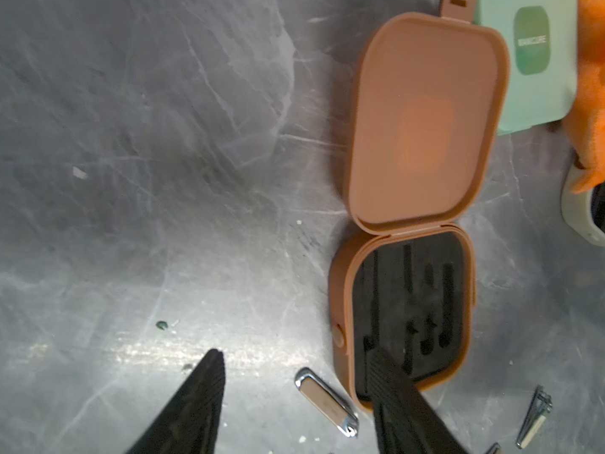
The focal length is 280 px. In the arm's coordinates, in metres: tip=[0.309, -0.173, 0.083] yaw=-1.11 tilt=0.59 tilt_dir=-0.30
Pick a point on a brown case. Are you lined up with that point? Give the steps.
Brown case: at (435, 63)
Going straight down, the gripper lands at: (250, 291)
Error right in the image ~ 0.093 m
Error up in the image ~ 0.117 m
Image right, in the arm's axes = (cos(yaw), sin(yaw)) = (cos(-1.11), sin(-1.11)) = (0.445, -0.896)
Image up, in the arm's axes = (-sin(yaw), cos(yaw)) = (0.896, 0.445)
Move = error right * image right + error up * image up = 0.093 * (0.445, -0.896) + 0.117 * (0.896, 0.445) = (0.146, -0.031) m
Target = tip + move = (0.309, -0.173) + (0.146, -0.031) = (0.455, -0.204) m
Distance to move = sqrt(0.146**2 + (-0.031)**2) = 0.149 m
Lined up (within 0.02 m)? 0.149 >= 0.02, so no
